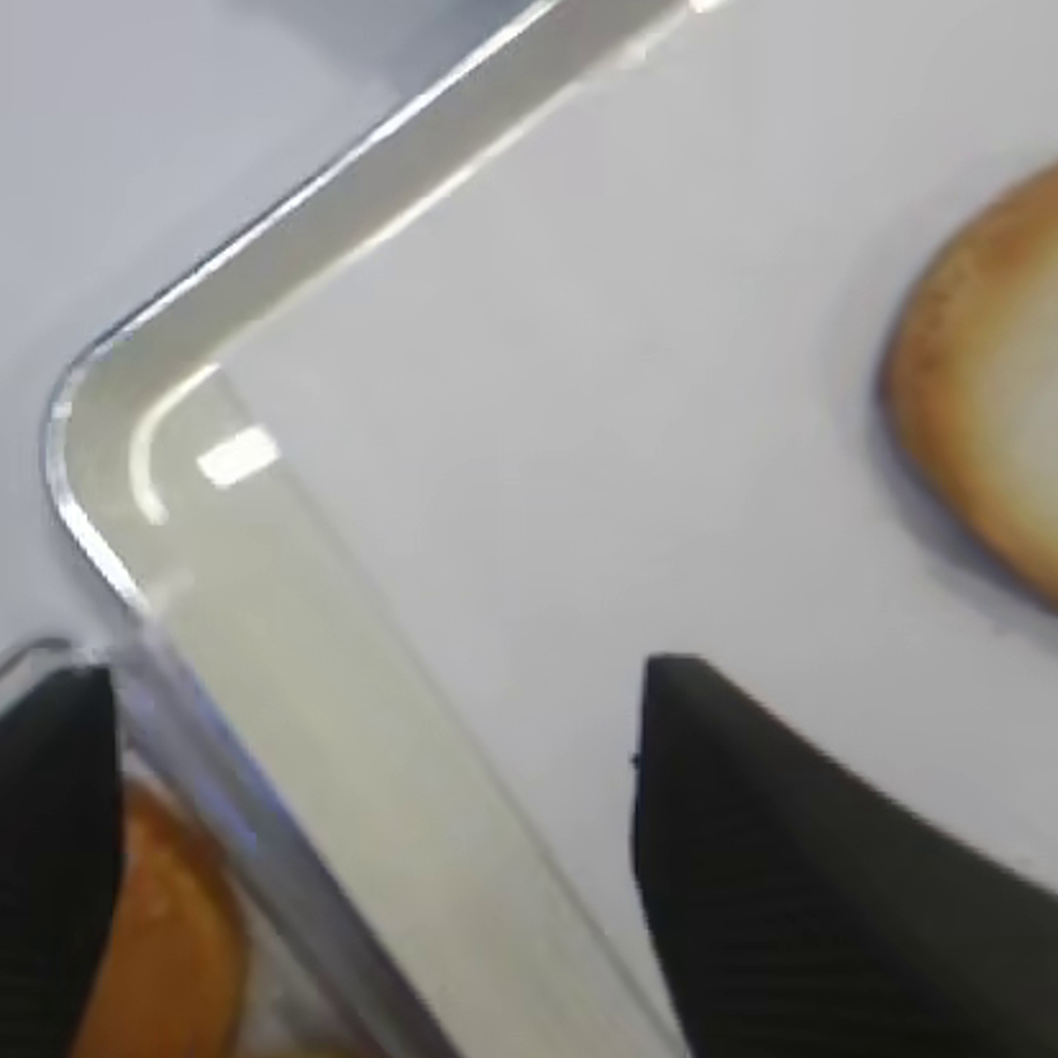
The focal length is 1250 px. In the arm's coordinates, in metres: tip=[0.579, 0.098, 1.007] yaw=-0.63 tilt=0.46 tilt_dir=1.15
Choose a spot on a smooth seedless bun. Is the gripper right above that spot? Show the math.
Smooth seedless bun: pixel (1033, 362)
Spot straight below the gripper: (433, 684)
Offset right in the picture ~ 0.122 m
Offset up in the picture ~ 0.065 m
Picture right, in the arm's axes = (cos(yaw), sin(yaw)) = (cos(-0.63), sin(-0.63)) = (0.808, -0.589)
Picture up, in the arm's axes = (-sin(yaw), cos(yaw)) = (0.589, 0.808)
Move = offset right * picture right + offset up * picture up = 0.122 * (0.808, -0.589) + 0.065 * (0.589, 0.808) = (0.137, -0.019) m
Target = tip + move = (0.579, 0.098) + (0.137, -0.019) = (0.716, 0.079) m
Length of the move = sqrt(0.137**2 + (-0.019)**2) = 0.138 m
Lined up (within 0.02 m)? 0.138 >= 0.02, so no
